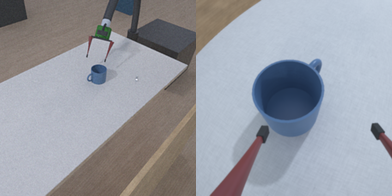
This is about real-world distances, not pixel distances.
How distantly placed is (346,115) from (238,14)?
0.677m

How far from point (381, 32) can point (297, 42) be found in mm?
253

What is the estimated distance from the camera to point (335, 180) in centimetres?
18.7

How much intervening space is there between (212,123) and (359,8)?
0.536 m

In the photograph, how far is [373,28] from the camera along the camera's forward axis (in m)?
0.343

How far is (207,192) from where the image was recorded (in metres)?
0.181

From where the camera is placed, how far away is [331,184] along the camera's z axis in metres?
0.185

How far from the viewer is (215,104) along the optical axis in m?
0.253

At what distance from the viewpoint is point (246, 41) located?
1.069ft

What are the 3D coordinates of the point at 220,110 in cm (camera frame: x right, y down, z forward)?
(-13.7, 2.2, 24.7)

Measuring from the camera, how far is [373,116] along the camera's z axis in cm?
22.9

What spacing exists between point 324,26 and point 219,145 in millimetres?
357

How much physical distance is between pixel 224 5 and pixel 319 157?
2.193 feet

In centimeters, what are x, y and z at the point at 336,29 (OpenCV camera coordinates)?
(10.5, -17.6, 33.6)

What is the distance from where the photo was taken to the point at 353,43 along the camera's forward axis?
1.024ft

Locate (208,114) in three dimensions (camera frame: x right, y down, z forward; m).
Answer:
(-0.163, 0.030, 0.245)

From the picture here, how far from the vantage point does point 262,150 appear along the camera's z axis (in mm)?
214
